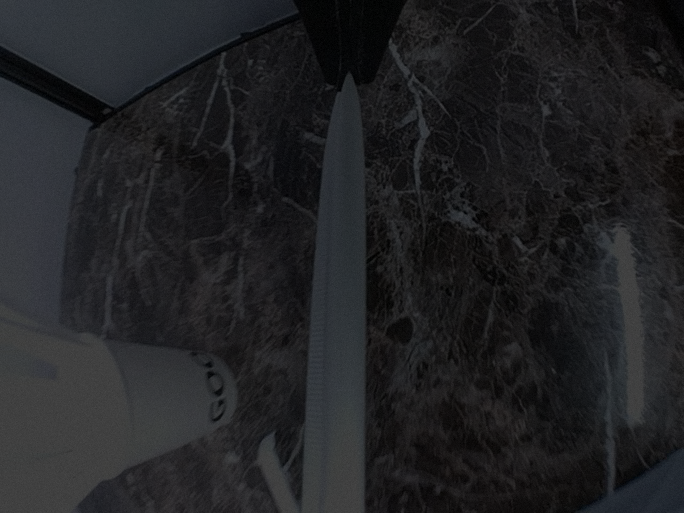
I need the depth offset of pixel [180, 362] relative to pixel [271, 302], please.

Approximately -1.6 inches.

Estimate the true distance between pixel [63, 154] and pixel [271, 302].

Approximately 18.6 inches.

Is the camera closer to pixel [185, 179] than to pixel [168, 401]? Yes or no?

No.

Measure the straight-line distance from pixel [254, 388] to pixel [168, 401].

Approximately 2.9 inches.

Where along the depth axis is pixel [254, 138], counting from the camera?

Approximately 11.4 inches.

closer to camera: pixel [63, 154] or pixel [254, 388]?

Pixel [254, 388].

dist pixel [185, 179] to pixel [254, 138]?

Approximately 3.3 inches.

